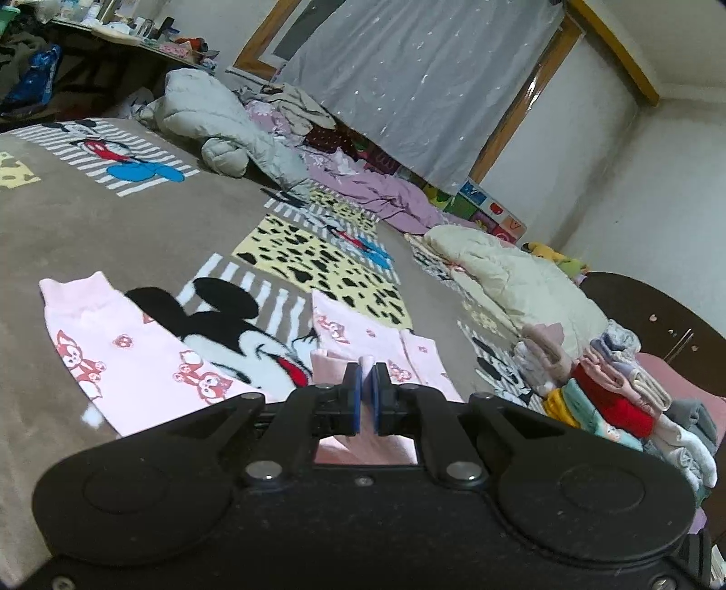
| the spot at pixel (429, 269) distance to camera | 110 centimetres |
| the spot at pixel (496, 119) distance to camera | 159 centimetres |
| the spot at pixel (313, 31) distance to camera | 137 centimetres |
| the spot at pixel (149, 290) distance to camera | 26 centimetres |
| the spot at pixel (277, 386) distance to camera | 27 centimetres |
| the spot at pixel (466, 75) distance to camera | 148 centimetres |
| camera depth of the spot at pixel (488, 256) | 119 centimetres |
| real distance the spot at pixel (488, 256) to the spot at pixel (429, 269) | 27 centimetres |
